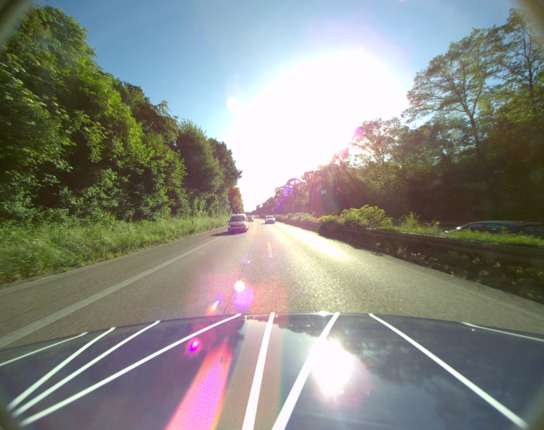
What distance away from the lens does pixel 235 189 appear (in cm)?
7532

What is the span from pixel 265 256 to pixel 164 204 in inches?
647

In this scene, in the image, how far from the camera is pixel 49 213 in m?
9.15

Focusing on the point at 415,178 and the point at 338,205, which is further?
the point at 338,205

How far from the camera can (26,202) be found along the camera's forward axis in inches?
350

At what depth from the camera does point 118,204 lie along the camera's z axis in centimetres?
1402

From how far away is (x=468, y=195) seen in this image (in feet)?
75.8

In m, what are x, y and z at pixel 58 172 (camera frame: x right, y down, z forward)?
(-10.73, -2.21, 9.57)

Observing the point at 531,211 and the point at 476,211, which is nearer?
the point at 531,211

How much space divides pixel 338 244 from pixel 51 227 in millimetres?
13794

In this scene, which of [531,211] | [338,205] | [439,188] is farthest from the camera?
[338,205]

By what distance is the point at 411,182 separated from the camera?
26879 millimetres

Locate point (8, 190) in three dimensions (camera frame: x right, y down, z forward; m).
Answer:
(-10.80, -1.07, 7.78)

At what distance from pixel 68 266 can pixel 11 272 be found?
1.32 metres

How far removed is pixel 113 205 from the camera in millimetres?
13084

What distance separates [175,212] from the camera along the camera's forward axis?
76.7 ft

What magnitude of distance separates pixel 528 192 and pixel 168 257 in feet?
88.9

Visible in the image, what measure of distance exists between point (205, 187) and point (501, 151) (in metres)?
40.2

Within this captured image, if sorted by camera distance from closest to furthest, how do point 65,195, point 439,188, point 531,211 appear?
point 65,195
point 531,211
point 439,188

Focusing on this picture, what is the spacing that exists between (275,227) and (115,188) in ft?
54.4

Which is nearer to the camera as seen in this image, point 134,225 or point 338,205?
point 134,225

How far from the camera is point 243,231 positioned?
60.2 feet

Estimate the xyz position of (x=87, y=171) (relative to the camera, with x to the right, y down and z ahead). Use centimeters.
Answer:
(-1098, -270, 1131)
